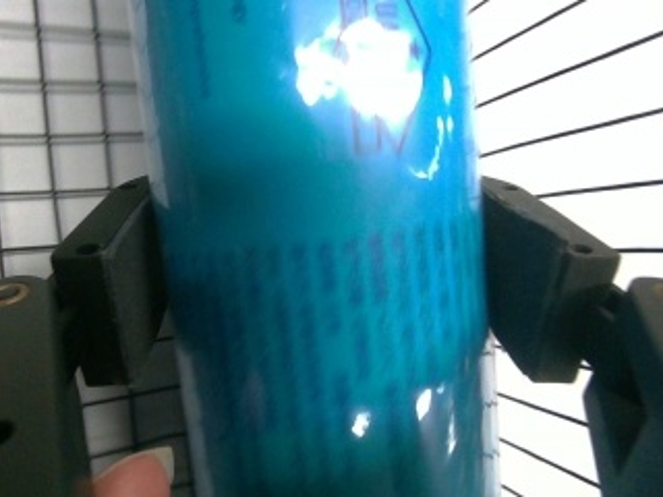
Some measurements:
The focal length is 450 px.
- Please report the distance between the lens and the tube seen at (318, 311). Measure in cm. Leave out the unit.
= 7.3
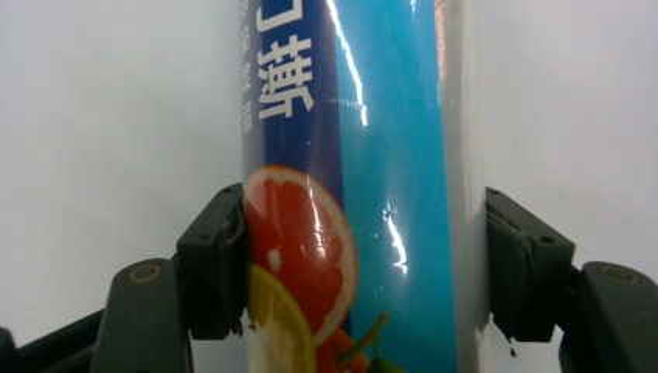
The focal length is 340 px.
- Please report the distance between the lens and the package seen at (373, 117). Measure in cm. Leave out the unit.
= 5.6
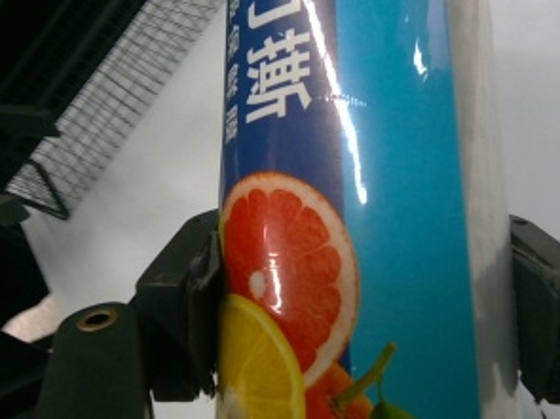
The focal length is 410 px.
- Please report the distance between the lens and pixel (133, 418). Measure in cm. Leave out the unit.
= 5.0
